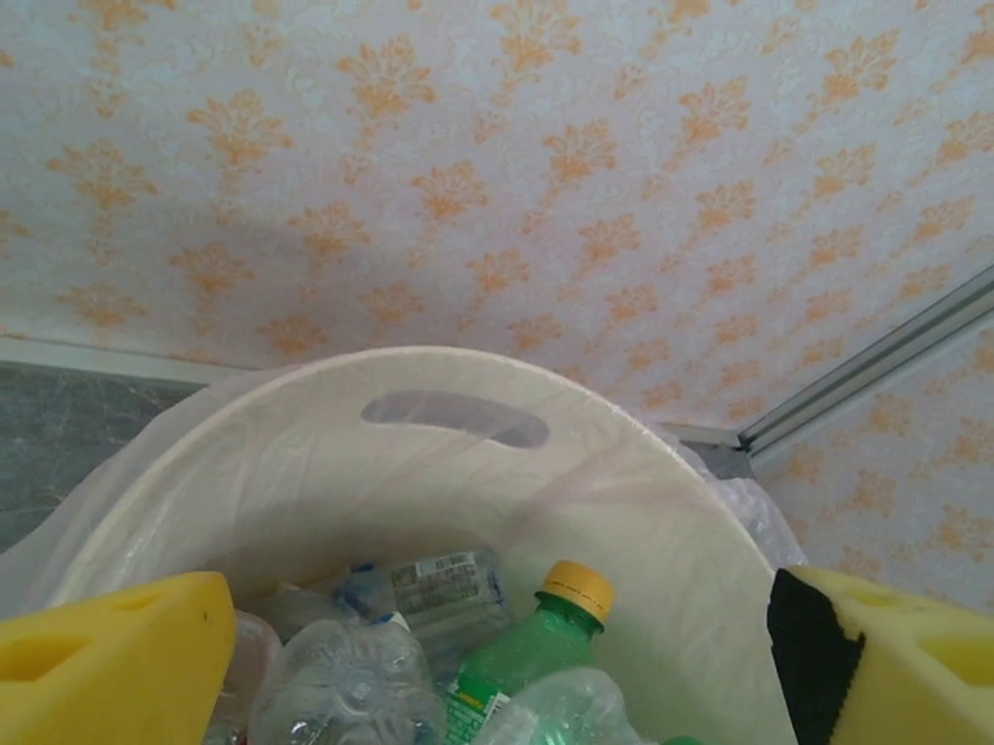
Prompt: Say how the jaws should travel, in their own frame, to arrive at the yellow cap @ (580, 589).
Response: 3.5 cm right, 12.3 cm down and 12.5 cm forward.

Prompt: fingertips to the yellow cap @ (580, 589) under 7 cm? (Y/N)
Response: N.

